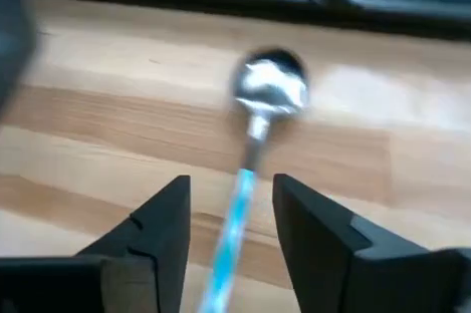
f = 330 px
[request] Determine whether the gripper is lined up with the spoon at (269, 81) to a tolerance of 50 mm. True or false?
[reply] True.
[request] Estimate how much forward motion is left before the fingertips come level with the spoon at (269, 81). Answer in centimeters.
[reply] Estimated 8.6 cm.
